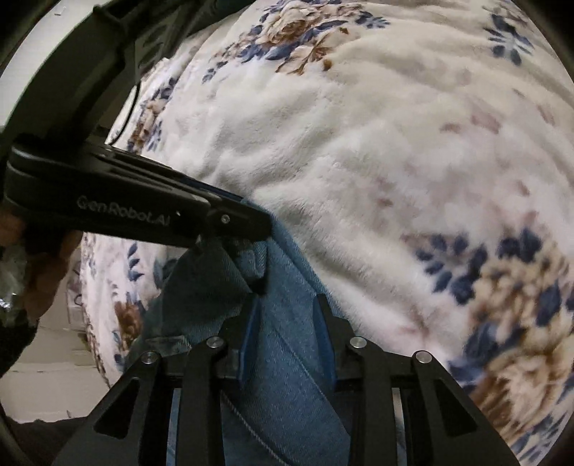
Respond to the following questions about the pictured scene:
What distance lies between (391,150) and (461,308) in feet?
0.340

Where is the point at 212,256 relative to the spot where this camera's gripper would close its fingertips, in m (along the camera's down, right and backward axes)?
(-0.027, -0.048, -0.007)

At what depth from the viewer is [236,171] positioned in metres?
0.175

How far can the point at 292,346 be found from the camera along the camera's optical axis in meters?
0.131

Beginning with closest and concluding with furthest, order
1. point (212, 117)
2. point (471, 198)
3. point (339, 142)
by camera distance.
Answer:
point (471, 198) → point (339, 142) → point (212, 117)

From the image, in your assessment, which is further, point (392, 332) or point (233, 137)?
point (233, 137)

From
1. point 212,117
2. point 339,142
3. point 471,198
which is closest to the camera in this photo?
point 471,198

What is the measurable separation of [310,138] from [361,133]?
0.037 m

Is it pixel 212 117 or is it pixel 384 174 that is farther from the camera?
pixel 212 117

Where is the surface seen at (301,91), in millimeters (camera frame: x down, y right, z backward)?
(-123, 13, -151)

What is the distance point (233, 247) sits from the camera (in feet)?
0.481

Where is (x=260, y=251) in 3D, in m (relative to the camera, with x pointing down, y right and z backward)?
(0.007, -0.016, -0.143)

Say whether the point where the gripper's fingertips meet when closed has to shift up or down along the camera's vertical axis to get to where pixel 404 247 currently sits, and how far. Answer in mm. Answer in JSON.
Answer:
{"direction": "up", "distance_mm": 33}

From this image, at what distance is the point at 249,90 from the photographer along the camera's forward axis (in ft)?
0.591

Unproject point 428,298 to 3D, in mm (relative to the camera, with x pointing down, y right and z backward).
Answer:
(32, 80, -102)

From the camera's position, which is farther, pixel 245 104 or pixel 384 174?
pixel 245 104

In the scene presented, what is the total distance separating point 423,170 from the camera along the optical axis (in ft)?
0.351

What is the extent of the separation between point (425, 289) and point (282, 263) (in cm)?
8.8

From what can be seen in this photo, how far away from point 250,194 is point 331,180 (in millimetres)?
64

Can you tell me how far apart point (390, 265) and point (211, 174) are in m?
0.171

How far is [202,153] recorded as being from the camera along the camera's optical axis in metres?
0.206

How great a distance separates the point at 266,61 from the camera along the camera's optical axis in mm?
173

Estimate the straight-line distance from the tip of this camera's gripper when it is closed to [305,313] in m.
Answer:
0.013

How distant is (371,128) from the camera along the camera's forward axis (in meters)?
0.124

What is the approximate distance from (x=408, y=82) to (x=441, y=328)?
162 mm

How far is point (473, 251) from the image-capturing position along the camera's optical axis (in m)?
0.090

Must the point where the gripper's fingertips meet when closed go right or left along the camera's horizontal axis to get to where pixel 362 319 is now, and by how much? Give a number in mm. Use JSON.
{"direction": "right", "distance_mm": 44}
